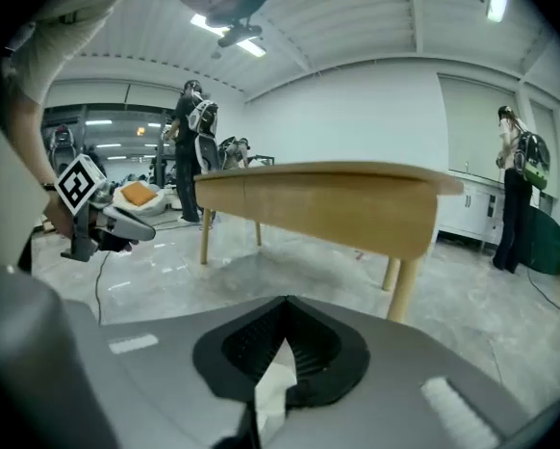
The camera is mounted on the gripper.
how far past point <364, 172> is point <293, 237>, depth-wise
I need it in meters.
1.027m.
What's nearer the camera in this picture, point <217, 268> or point <316, 185>?
Point <316, 185>.
At what distance from the camera does point <333, 295> appear? I need it in meters.
0.537m.
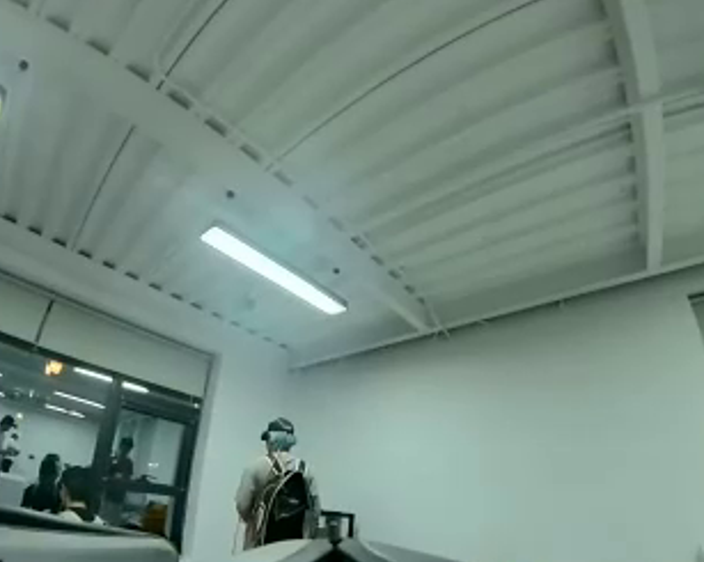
What's nearer the camera in this picture, point <517, 503> or point <111, 409>?
Point <517, 503>.
At what distance from the camera does point <549, 262> appear? I need it in meters.
2.522m.
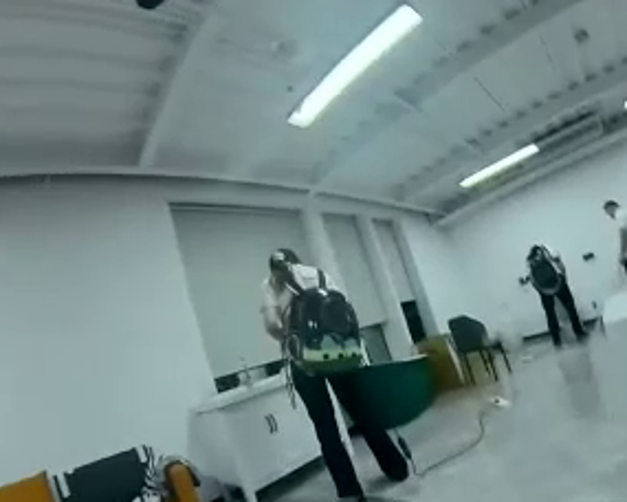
What's nearer the camera in this picture, point <496, 481> or point <383, 150>?
Point <496, 481>.
At what distance from the camera does point <405, 280> appear? I need it in meters.
4.786m.
